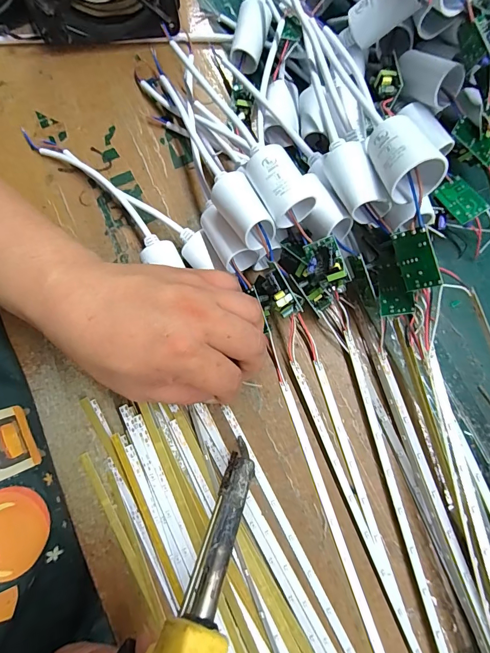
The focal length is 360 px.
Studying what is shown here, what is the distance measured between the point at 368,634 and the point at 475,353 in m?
0.208

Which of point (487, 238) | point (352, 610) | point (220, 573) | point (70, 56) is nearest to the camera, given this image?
point (220, 573)

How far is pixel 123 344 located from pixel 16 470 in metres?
0.124

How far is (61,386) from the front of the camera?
0.277m

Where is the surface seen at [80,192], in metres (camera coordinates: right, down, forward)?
(-0.137, -0.112, 0.305)

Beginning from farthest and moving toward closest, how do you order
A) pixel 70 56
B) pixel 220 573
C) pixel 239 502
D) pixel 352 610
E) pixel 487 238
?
pixel 70 56
pixel 487 238
pixel 352 610
pixel 239 502
pixel 220 573

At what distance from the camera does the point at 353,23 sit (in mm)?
264

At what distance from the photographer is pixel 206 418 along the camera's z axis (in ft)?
0.864

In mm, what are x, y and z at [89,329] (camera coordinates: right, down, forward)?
(-84, 2, 198)

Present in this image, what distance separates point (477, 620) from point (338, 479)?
0.113 m

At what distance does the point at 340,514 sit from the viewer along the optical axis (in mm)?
255

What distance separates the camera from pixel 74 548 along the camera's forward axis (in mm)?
253

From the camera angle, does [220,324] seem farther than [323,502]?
No

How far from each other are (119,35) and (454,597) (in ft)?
1.689

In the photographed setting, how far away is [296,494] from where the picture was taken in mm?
258

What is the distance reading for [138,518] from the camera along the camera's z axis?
255 mm

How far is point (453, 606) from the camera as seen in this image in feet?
0.797

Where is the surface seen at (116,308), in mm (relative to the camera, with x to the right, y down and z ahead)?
(-70, -10, 199)

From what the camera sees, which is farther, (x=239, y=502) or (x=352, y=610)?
(x=352, y=610)

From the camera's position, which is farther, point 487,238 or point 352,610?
point 487,238

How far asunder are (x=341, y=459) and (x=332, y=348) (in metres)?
0.080

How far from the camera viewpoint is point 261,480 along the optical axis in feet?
0.853

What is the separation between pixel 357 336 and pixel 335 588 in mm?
174
